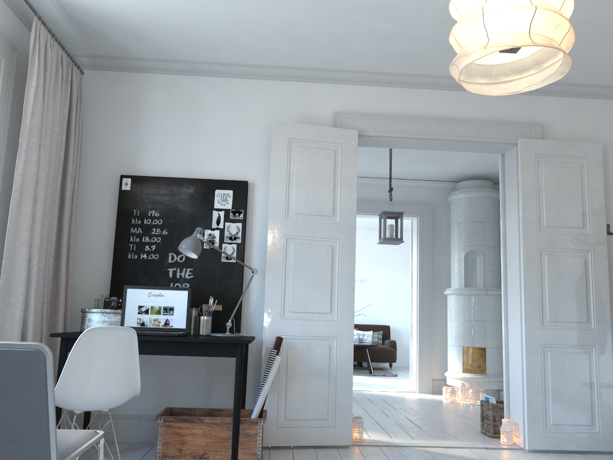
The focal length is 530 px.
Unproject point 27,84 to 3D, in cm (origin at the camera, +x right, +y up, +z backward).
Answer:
(-165, 92, -314)

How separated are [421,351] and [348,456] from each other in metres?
3.60

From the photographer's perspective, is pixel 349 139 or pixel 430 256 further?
pixel 430 256

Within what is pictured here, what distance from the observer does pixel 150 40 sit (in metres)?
3.79

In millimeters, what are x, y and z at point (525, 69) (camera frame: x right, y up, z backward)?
(678, 527, -1641)

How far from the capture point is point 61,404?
8.34 ft

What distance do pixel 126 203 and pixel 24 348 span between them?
255 cm

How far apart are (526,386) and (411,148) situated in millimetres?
2028

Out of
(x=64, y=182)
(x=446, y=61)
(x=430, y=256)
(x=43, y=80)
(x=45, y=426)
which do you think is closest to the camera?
(x=45, y=426)

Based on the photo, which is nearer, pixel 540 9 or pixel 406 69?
pixel 540 9

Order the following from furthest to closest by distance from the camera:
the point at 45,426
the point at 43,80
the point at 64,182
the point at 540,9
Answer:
the point at 64,182
the point at 43,80
the point at 45,426
the point at 540,9

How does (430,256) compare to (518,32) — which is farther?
(430,256)

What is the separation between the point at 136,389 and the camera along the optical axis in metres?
2.75

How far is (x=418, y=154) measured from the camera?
241 inches

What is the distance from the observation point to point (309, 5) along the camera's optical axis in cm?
330

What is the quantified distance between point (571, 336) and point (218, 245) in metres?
2.71

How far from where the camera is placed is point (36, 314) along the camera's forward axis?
129 inches

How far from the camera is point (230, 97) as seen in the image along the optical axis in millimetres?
4156

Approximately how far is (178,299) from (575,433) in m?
2.99

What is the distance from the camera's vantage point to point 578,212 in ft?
13.4

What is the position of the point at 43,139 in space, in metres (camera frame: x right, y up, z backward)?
(-1.63, 0.62, -3.30)

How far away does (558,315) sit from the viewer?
396 cm

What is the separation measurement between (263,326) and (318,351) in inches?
17.2
